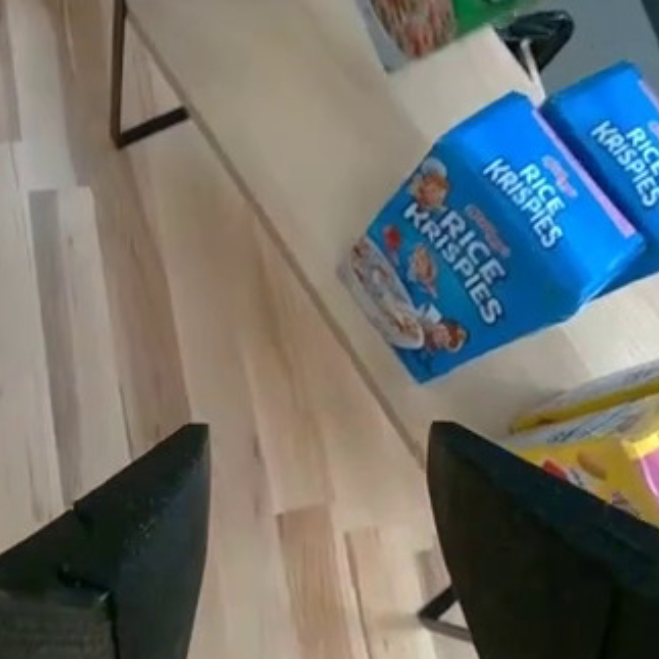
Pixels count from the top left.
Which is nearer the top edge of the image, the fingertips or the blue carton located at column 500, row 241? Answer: the blue carton located at column 500, row 241
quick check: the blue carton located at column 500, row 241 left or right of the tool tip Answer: right
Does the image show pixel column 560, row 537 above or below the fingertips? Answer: below
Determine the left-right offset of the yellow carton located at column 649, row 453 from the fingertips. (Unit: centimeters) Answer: 11.0 centimetres right
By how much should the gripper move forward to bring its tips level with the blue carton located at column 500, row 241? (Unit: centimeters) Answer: 13.2 centimetres
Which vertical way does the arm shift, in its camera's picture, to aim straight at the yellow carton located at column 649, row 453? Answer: down
